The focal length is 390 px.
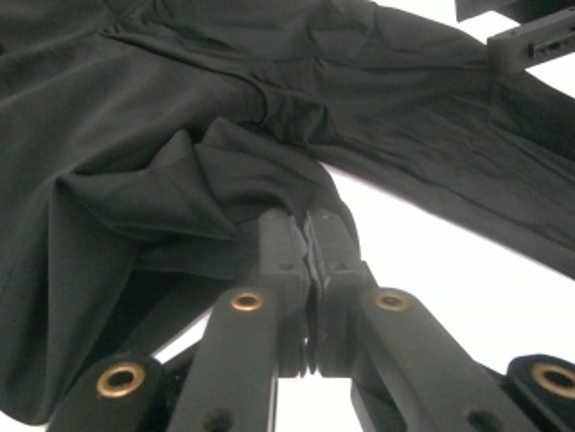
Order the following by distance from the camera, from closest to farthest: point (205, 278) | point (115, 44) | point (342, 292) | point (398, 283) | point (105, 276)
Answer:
point (342, 292), point (105, 276), point (205, 278), point (398, 283), point (115, 44)

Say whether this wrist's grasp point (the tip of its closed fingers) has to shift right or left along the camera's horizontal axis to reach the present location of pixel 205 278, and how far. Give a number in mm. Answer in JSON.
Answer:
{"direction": "left", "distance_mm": 36}

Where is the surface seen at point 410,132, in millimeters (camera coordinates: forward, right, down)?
(266, 81, -56)

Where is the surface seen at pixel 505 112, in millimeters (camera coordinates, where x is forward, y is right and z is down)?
(299, 160, -76)

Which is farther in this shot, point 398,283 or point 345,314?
point 398,283

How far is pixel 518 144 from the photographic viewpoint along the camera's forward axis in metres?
0.283

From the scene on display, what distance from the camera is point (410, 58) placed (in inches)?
12.04

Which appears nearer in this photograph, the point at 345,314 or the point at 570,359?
the point at 345,314

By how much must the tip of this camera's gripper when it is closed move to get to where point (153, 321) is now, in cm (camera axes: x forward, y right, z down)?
(3.7, -5.4, 3.4)

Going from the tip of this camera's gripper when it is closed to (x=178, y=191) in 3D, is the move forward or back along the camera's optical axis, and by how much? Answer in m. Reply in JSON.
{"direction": "forward", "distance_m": 0.044}

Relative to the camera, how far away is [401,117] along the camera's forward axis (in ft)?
0.890

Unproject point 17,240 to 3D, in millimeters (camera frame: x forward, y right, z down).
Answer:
(153, -112, 10)

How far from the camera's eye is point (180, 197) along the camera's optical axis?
0.158 meters

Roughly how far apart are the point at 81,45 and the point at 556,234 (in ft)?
1.004

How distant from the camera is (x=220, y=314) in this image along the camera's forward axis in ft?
0.223

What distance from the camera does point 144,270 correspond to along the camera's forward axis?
15.9 centimetres

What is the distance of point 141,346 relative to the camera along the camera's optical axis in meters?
0.141

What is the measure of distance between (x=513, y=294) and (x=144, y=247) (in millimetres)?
187

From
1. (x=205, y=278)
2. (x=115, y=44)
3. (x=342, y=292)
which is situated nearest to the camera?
(x=342, y=292)

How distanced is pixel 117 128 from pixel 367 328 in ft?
0.555

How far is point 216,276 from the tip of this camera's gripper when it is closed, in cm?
6.0

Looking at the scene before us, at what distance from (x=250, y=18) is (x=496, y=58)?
0.168 m

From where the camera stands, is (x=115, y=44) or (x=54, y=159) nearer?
(x=54, y=159)

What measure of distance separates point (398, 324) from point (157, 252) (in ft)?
0.390

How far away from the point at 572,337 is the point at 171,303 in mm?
199

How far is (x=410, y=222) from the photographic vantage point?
22.3cm

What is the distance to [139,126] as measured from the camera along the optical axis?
19.2 cm
